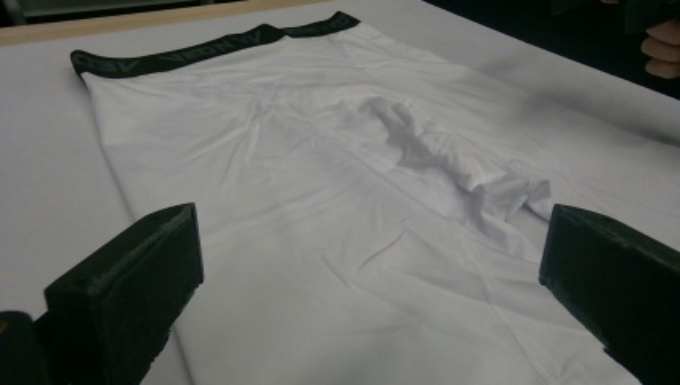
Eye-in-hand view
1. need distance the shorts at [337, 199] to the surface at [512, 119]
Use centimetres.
Approximately 22.6 centimetres.
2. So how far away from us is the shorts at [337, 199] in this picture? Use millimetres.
About 223 millimetres from the camera.
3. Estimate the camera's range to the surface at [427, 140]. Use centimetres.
The camera is 28.8 centimetres from the surface at [427, 140].
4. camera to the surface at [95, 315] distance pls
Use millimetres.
I'd estimate 54 millimetres.
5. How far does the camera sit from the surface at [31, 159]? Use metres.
It's roughly 0.206 metres from the lens.
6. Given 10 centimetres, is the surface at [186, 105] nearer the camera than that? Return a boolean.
False
